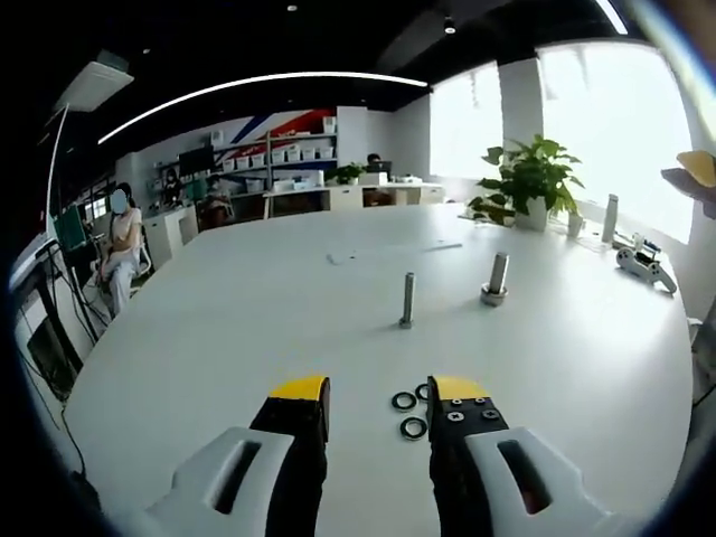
**Depth reading at the white table at pixel (224,324), in millimeters?**
233

**Range to the thicker stud at pixel (496,278), in millimeters?**
259

**what depth is the potted plant at pixel (534,179) at
Use millimeters.**
570

**Judging from the image, how far is the surface at (366,354) from the white table at pixel (224,324), in millimeters?**
173

**Tell me the distance between the thicker stud at pixel (496,278) and the potted plant at pixel (534,179). Use millimeters.**
556

**Does the camera see the thin threaded stud at pixel (407,300) from a shorter distance than the surface at (407,385)?**
No.

**From where this photo was taken, how far away is the surface at (227,323), in millimeters?**
236

